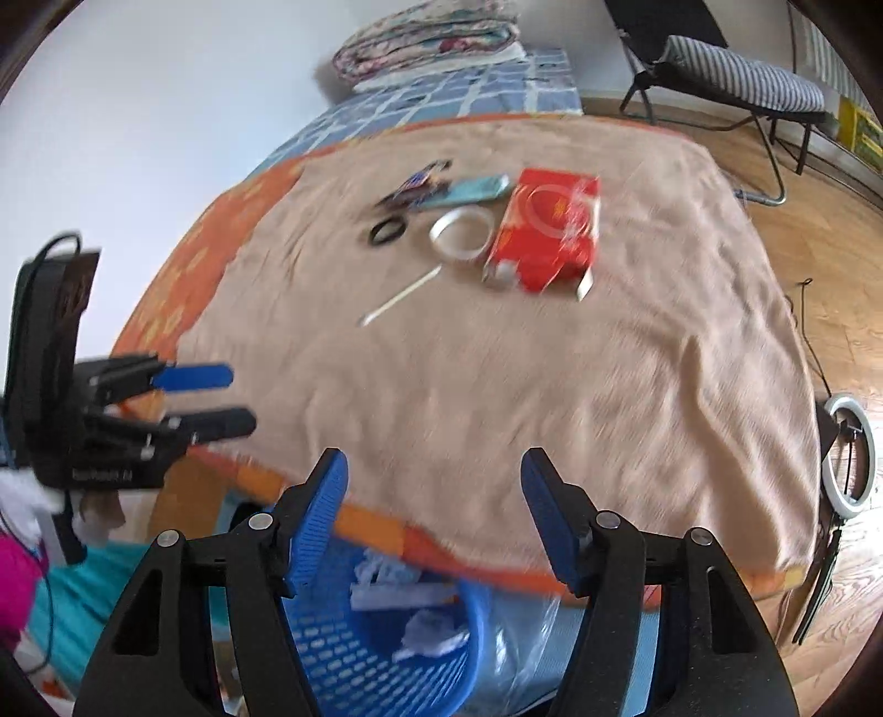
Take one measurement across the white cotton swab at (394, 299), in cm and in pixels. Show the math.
Physical span ≈ 8.4 cm
Edge pixels: (358, 325), (442, 266)
Span in pixels = √((442 - 358)² + (325 - 266)²) = 103 px
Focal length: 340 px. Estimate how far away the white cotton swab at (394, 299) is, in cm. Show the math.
Depth = focal length × physical span / span in pixels = 340 × 8.4 / 103 = 27.7 cm
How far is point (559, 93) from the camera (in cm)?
52.9
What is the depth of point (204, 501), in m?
0.627
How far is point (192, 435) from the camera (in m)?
0.134
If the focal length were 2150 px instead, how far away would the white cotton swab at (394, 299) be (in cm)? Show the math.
Depth = focal length × physical span / span in pixels = 2150 × 8.4 / 103 = 175.3 cm
